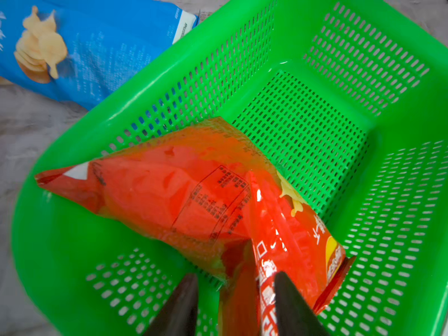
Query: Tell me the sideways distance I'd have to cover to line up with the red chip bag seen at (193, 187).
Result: 25 mm to the left
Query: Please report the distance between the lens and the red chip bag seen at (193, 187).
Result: about 111 mm
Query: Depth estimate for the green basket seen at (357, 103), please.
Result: about 264 mm
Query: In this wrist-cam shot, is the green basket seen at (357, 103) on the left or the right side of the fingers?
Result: right
